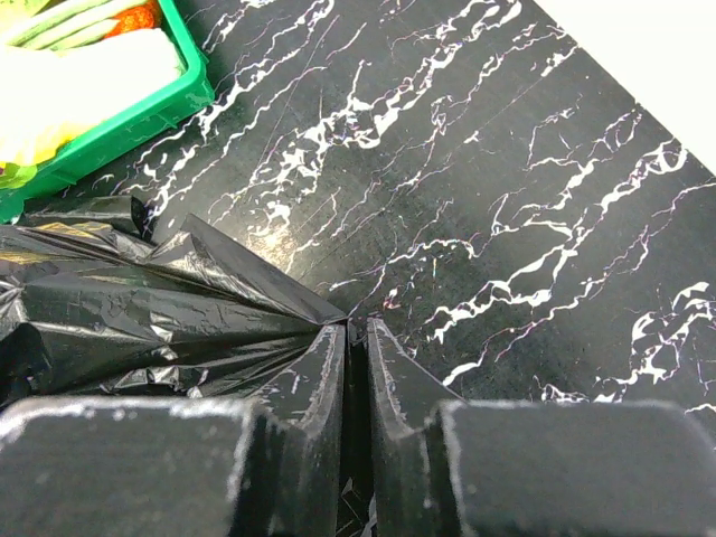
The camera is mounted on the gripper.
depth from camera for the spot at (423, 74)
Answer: Approx. 16.7 inches
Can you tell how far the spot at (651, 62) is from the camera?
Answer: Approx. 15.5 inches
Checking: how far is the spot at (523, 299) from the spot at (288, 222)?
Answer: Approx. 9.2 inches
